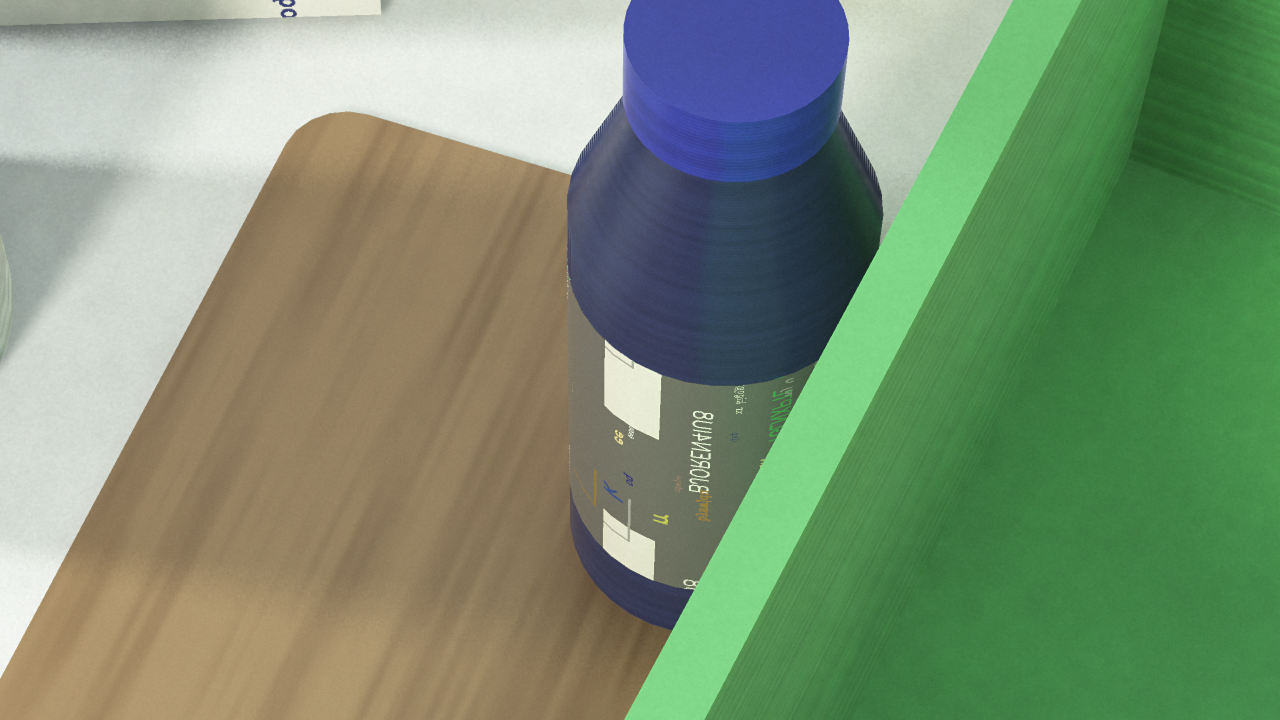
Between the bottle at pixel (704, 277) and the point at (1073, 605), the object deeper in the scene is the point at (1073, 605).
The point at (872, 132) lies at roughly 21.6 in from the camera.
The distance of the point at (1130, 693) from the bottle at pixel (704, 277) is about 4.7 in.
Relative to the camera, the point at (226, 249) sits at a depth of 21.0 in.
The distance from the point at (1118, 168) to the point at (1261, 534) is 2.9 in.
